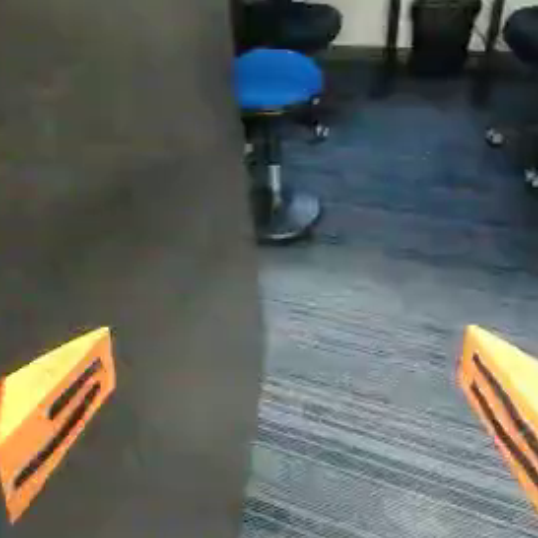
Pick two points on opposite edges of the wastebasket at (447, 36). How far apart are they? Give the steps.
Actual span: about 32.5 cm
Edge pixels: (411, 35), (470, 37)
Span in pixels = sqrt((470 - 411)^2 + (37 - 35)^2) = 59 px
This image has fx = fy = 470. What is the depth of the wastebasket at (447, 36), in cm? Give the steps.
Depth = focal length * actual span / span in pixels = 470 * 32.5 / 59 = 258.9 cm
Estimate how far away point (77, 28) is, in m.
0.342
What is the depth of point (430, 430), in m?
1.076
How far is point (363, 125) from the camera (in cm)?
234.2
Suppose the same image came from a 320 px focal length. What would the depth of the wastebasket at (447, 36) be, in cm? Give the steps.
Depth = focal length * actual span / span in pixels = 320 * 32.5 / 59 = 176.3 cm
